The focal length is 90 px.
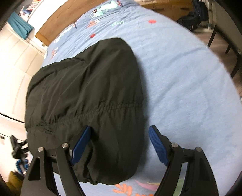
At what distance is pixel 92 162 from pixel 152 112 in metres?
0.148

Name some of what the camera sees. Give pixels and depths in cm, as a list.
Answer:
- jacket (84, 93): 13.7 cm

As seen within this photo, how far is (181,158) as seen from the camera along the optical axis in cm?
5.0

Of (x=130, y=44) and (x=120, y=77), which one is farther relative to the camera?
(x=130, y=44)

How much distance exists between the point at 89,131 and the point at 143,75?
0.600 ft

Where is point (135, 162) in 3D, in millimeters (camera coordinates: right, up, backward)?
(26, -97, -123)

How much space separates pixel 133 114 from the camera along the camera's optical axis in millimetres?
136

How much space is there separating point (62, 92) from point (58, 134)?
0.076 m

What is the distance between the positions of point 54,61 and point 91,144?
0.852 meters

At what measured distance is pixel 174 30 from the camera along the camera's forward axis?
0.780ft

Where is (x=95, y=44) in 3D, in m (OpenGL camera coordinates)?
(-0.058, 0.136, -0.187)

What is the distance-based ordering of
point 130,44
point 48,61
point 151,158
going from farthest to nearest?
point 48,61 > point 130,44 > point 151,158

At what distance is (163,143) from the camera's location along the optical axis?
0.241 feet

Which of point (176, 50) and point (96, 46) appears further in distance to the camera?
point (176, 50)

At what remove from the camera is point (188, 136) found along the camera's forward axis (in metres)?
0.136

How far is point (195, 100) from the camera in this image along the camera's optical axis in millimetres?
151

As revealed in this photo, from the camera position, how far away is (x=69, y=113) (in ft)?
0.442

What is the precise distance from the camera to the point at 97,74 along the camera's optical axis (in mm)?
146
